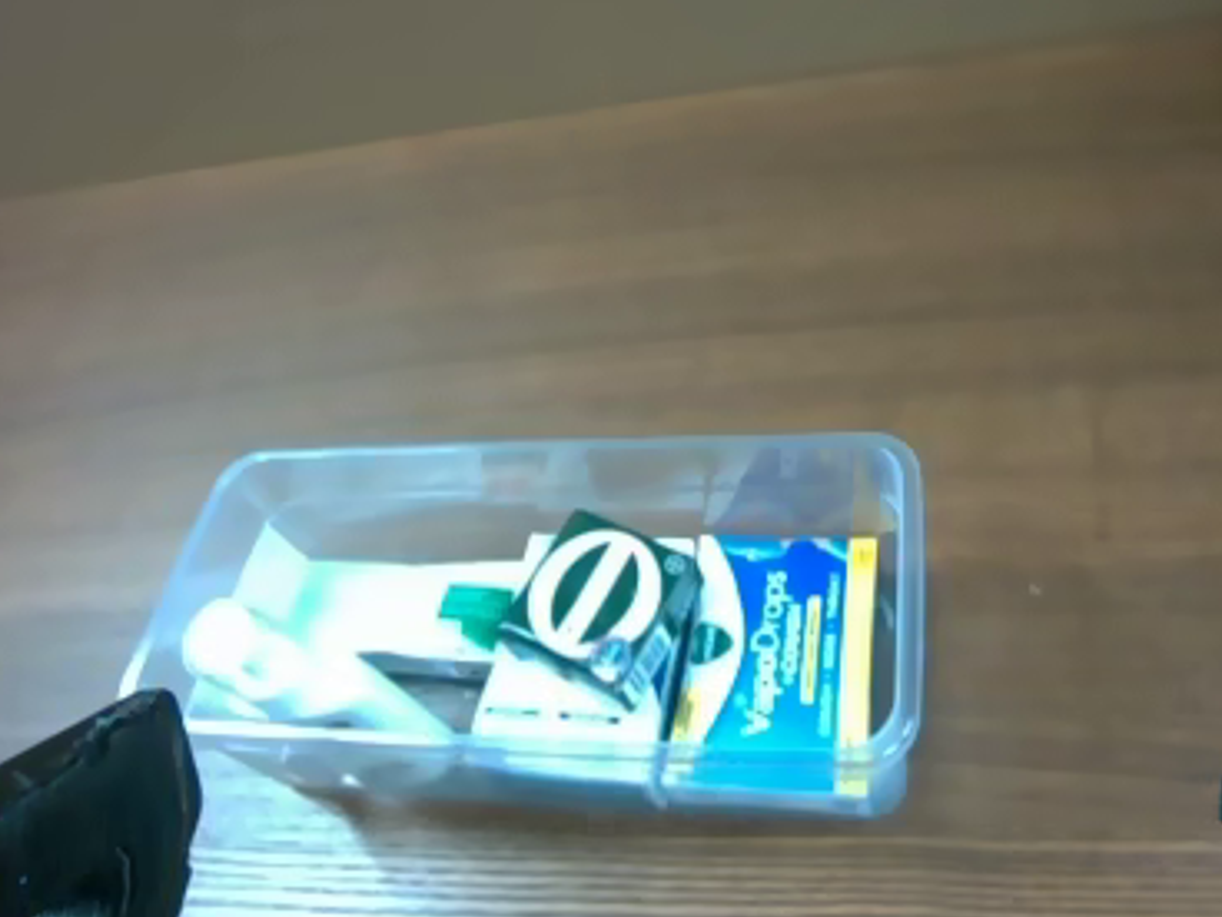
Query: From this vantage point, how far off is the green Zam-Buk box @ (602,606)?
(A) 43 centimetres
(B) 20 centimetres
(C) 29 centimetres
Result: (A)
Query: Set the gripper width for the green Zam-Buk box @ (602,606): how wide is it?
(A) 15 centimetres
(B) 10 centimetres
(C) 7 centimetres
(D) 5 centimetres
Result: (C)
